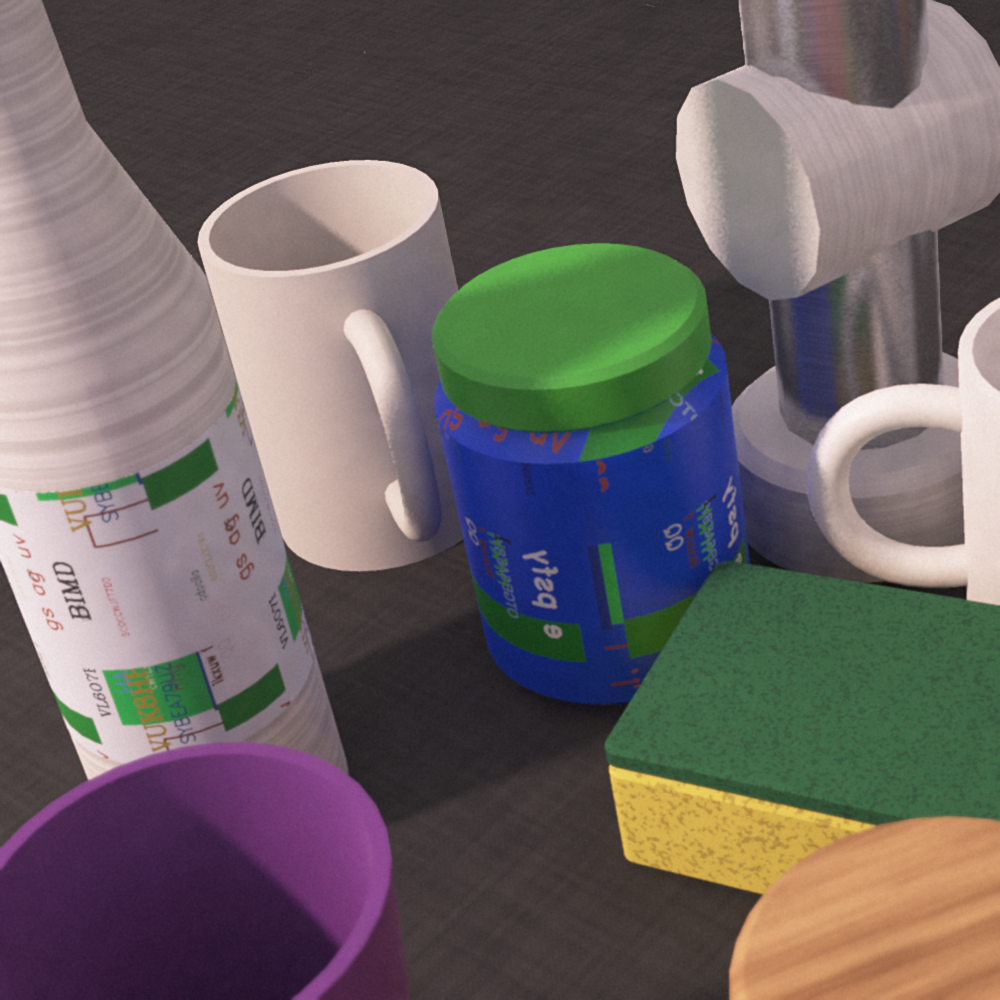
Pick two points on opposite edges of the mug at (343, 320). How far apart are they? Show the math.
Physical size ≈ 11.5 cm
Endpoints: (305, 168), (404, 564)
Size in pixels = √((404 - 305)² + (564 - 168)²) = 408 px
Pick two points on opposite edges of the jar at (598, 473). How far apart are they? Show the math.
Physical size ≈ 6.8 cm
Endpoints: (456, 505), (735, 443)
Size in pixels = √((735 - 456)² + (505 - 443)²) = 286 px
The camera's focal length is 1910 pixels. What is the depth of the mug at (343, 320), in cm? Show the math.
Depth = focal length × physical size / size in pixels = 1910 × 11.5 / 408 = 53.8 cm
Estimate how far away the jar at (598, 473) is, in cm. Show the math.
Depth = focal length × physical size / size in pixels = 1910 × 6.8 / 286 = 45.4 cm
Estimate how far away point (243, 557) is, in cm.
41.2
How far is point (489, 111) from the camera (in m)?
0.790
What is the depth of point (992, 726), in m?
0.398
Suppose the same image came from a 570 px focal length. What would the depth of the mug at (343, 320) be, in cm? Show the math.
Depth = focal length × physical size / size in pixels = 570 × 11.5 / 408 = 16.1 cm
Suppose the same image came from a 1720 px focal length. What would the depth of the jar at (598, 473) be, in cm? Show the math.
Depth = focal length × physical size / size in pixels = 1720 × 6.8 / 286 = 40.9 cm
